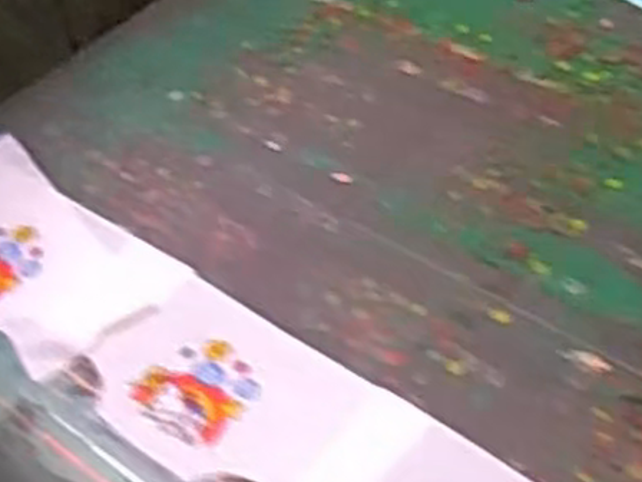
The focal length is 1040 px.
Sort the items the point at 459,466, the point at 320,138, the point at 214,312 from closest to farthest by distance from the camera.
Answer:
the point at 459,466 < the point at 214,312 < the point at 320,138

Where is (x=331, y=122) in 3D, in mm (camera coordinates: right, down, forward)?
(10, -103, 906)

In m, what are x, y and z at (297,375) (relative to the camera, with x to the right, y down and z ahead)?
(-0.016, 0.094, 0.730)

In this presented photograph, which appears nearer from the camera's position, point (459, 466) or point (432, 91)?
point (459, 466)

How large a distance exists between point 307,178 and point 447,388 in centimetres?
24.0

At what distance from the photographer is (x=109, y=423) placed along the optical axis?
0.72 m

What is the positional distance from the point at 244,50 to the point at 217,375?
382 mm

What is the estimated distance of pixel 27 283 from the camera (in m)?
0.82

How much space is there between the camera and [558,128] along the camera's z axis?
0.87 m

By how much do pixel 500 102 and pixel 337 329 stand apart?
276 mm

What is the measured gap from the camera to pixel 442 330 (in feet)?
2.43

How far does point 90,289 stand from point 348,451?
251 mm

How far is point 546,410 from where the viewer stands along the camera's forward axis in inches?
27.26

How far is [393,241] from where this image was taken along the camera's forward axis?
814 mm

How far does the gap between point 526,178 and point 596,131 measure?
0.08 metres

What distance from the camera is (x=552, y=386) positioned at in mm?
704

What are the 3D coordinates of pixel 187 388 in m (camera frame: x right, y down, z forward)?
(-0.094, 0.103, 0.733)

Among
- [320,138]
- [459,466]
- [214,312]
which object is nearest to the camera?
[459,466]

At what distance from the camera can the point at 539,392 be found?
0.70 metres

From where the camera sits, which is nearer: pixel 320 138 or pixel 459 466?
pixel 459 466

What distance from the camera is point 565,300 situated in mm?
757

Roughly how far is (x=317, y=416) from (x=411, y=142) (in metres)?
0.28
